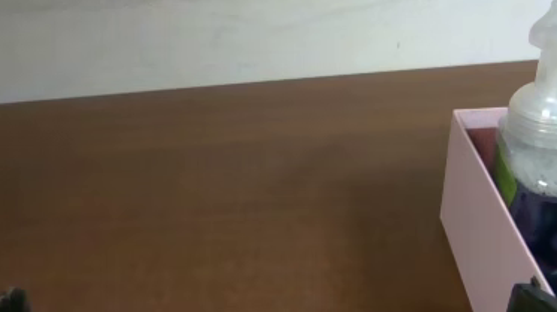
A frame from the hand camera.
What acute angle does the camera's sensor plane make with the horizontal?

58°

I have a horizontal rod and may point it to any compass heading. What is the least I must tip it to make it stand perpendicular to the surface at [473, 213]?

1°

